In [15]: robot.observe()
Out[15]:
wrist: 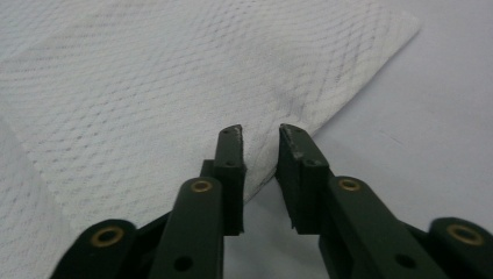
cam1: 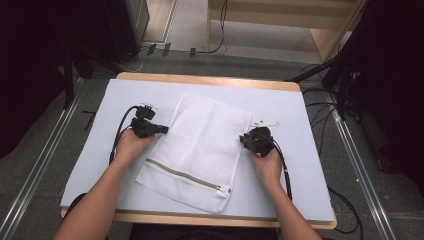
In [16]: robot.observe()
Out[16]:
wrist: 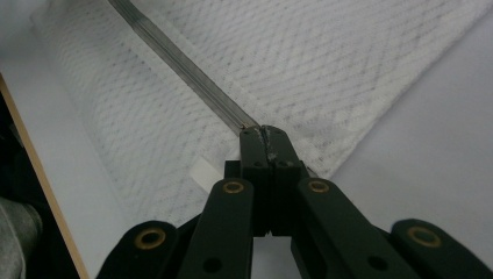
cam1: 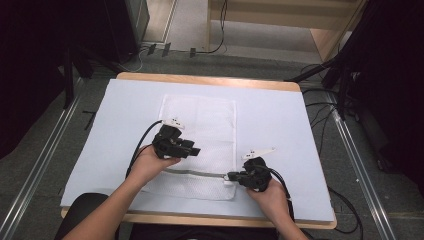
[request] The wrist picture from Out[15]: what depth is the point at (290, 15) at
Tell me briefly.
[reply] 16 centimetres, roughly.
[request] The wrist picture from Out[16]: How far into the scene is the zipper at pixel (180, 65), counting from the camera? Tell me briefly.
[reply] 16 centimetres or so.
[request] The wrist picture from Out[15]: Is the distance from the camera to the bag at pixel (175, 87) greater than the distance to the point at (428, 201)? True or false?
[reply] True
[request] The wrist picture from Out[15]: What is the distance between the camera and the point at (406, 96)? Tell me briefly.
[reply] About 12 centimetres from the camera.
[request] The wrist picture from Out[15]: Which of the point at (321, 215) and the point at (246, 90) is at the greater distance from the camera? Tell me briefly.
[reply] Looks like the point at (246, 90).
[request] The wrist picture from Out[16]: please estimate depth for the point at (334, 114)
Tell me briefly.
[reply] 12 centimetres from the camera.
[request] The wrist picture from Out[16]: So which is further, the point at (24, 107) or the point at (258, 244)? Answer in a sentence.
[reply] The point at (24, 107) is further.
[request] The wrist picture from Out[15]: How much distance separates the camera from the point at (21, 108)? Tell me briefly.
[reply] 14 centimetres from the camera.
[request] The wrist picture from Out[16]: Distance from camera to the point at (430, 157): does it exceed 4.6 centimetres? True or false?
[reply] True
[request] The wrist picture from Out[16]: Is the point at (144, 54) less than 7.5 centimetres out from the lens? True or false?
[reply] False
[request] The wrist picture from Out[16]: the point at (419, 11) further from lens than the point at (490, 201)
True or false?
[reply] True
